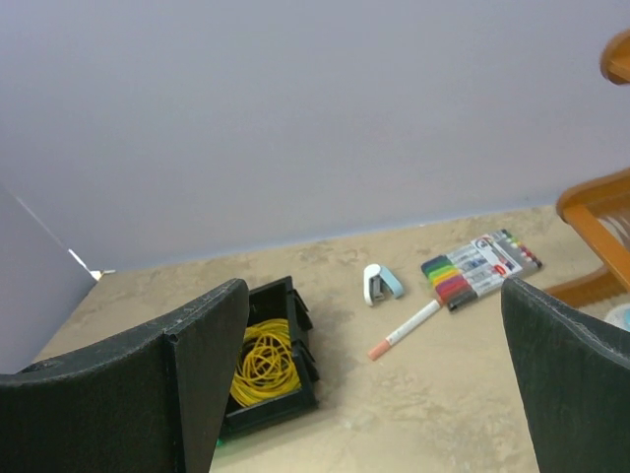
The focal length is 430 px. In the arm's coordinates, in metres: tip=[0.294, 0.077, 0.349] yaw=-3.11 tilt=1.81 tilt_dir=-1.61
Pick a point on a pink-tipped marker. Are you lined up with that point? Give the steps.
Pink-tipped marker: at (432, 307)
Going straight down, the gripper lands: below the picture
Gap right in the picture ≈ -0.023 m
Gap up in the picture ≈ 0.295 m
Picture right, in the arm's axes = (cos(yaw), sin(yaw)) = (cos(-3.11), sin(-3.11)) = (-1.000, -0.032)
Picture up, in the arm's axes = (-sin(yaw), cos(yaw)) = (0.032, -1.000)
Move = gap right · picture right + gap up · picture up = -0.023 · (-1.000, -0.032) + 0.295 · (0.032, -1.000) = (0.032, -0.294) m
Target = tip + move = (0.294, 0.077) + (0.032, -0.294) = (0.326, -0.217) m
Length of the move = √(0.032² + (-0.294)²) = 0.296 m
Lined up (within 0.02 m)? 0.296 ≥ 0.02, so no
